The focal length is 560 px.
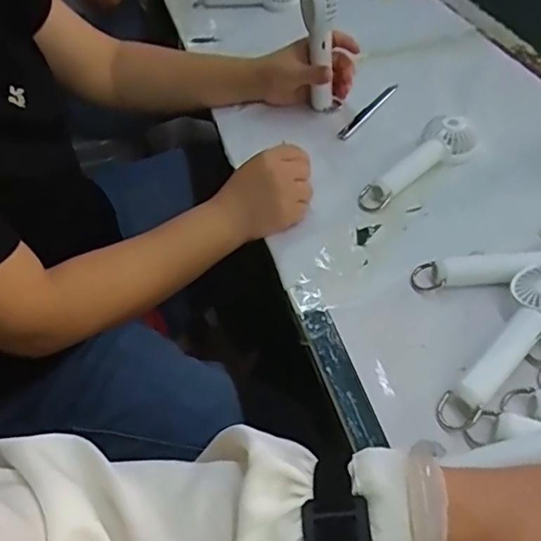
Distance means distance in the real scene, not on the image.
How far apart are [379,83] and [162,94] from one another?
270 mm

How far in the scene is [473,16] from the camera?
842 millimetres

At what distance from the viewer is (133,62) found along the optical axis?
0.651 meters

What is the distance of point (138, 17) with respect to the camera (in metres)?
1.184

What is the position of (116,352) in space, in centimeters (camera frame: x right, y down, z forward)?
(-17.1, 9.1, 62.7)

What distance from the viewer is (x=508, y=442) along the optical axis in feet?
1.162

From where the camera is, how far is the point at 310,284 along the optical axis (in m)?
0.494

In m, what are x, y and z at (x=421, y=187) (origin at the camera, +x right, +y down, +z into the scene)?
(0.154, -0.084, 0.571)

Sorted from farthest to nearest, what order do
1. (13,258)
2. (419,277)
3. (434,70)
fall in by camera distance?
(434,70) > (419,277) > (13,258)

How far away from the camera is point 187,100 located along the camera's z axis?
0.686 metres

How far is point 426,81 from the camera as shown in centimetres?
71.9

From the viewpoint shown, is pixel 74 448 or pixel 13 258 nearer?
pixel 74 448

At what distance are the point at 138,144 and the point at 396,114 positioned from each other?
2.179ft

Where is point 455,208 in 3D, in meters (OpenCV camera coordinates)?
(0.184, -0.062, 0.558)

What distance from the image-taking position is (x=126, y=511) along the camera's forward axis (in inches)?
11.96

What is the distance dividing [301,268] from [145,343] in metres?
0.248

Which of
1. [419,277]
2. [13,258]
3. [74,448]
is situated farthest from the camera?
[419,277]

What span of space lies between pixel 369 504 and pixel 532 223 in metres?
0.367

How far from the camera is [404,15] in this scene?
879 mm

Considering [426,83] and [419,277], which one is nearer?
[419,277]

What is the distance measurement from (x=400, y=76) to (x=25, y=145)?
1.548 feet

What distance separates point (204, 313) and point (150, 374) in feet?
1.448
